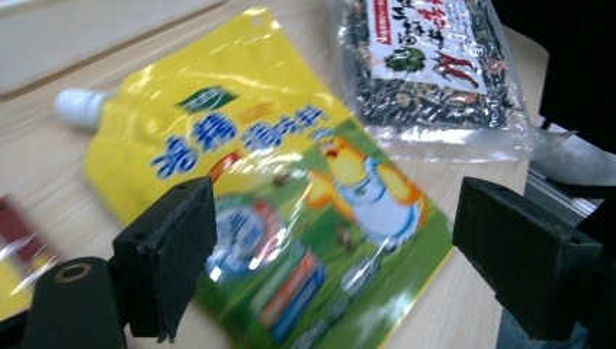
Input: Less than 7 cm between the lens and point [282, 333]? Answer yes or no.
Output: no
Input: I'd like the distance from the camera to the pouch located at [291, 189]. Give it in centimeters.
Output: 15.7 cm
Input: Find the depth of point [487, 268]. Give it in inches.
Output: 3.2 in
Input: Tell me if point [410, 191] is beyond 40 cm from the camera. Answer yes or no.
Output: no
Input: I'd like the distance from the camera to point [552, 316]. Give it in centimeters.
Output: 6.5 cm
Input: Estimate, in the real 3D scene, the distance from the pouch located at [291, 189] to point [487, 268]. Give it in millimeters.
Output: 94 mm
